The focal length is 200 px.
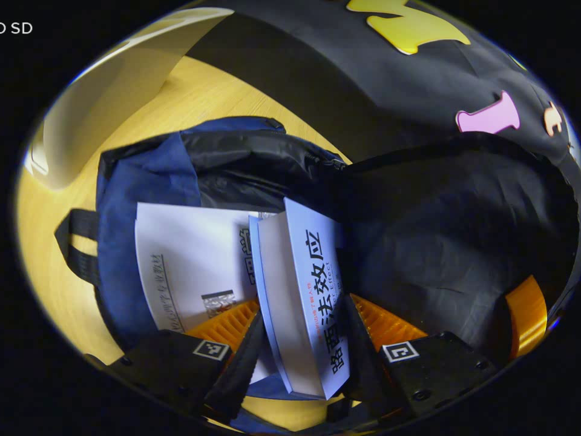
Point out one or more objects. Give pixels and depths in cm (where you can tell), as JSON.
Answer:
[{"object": "blue schoolbag", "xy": [126, 200]}, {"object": "yellow desk", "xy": [181, 102], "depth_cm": 20.0}]

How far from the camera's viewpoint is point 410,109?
308 mm

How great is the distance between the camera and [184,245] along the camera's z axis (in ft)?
0.364

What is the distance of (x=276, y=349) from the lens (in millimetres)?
95

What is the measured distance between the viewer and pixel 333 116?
1.264 feet

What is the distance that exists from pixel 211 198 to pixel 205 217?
2.16 inches

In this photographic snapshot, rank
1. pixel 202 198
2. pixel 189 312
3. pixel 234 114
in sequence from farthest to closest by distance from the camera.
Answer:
pixel 234 114
pixel 202 198
pixel 189 312

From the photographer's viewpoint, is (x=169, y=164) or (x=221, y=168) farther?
(x=221, y=168)

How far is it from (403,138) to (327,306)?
19.04 inches

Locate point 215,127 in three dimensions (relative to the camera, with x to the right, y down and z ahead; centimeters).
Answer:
(-10.5, -13.6, 21.7)

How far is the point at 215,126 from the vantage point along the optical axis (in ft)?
0.715

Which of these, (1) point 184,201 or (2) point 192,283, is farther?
(1) point 184,201

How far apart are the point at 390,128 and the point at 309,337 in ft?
1.616

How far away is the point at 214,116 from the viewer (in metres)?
0.240

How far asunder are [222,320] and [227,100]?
36.2 centimetres

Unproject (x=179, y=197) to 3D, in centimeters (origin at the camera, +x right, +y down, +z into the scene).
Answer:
(-9.6, -2.0, 14.5)

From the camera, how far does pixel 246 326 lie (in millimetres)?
88

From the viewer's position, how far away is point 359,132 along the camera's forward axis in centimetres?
41.3
